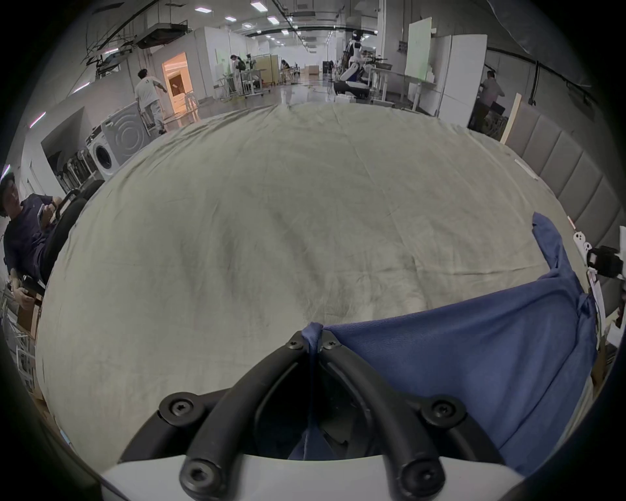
From where the camera is, is the spot at [459, 207] the more distant one compared to the spot at [176, 377]? Yes or no? Answer: Yes
What depth does the camera see the spot at [366, 228] at? Answer: ~7.5 inches
what depth is the spot at [359, 96] at Answer: ~108.9 inches
Which one's nearer, the spot at [368, 132] or the spot at [244, 301]? Answer: The spot at [244, 301]
Measure the straight-line distance from the spot at [176, 377] to the spot at [244, 301]. Answer: ~3.8 inches
